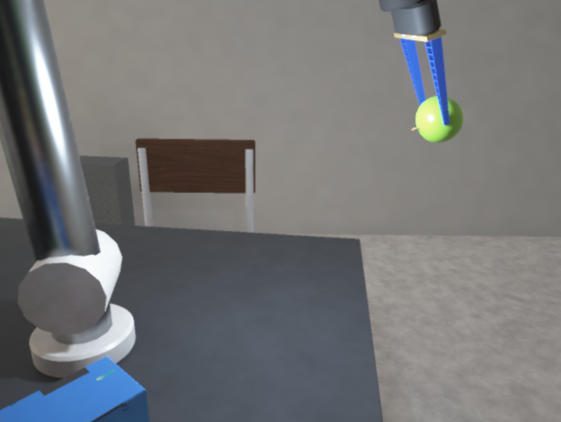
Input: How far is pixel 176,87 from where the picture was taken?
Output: That's 9 feet.
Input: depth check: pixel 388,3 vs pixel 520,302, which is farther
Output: Pixel 520,302 is further away.
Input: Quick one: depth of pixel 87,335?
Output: It's about 2 feet away.
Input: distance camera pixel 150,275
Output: About 3 feet.
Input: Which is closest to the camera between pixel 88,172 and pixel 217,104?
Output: Looks like pixel 88,172.
